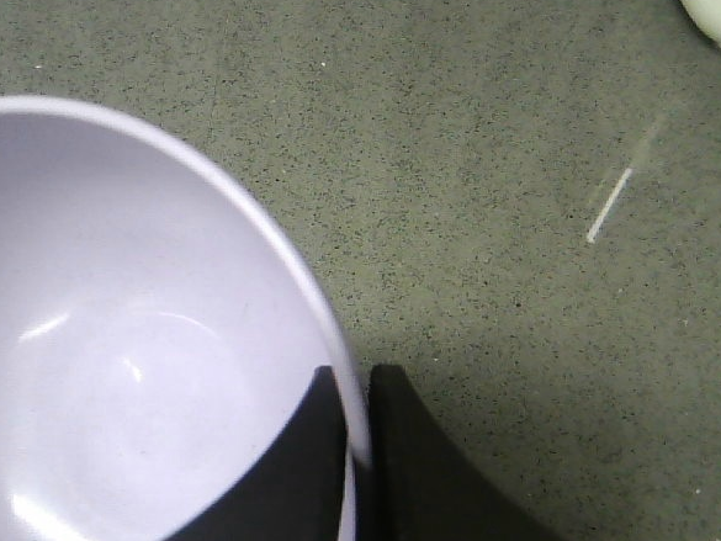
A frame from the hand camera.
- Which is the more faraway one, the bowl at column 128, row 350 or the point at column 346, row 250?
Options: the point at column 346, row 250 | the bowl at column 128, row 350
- the point at column 346, row 250
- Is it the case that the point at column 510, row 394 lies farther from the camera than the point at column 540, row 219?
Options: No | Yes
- No
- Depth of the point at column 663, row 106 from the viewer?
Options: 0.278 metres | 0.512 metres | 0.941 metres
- 0.512 metres
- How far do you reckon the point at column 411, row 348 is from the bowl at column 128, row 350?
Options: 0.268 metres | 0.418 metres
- 0.268 metres
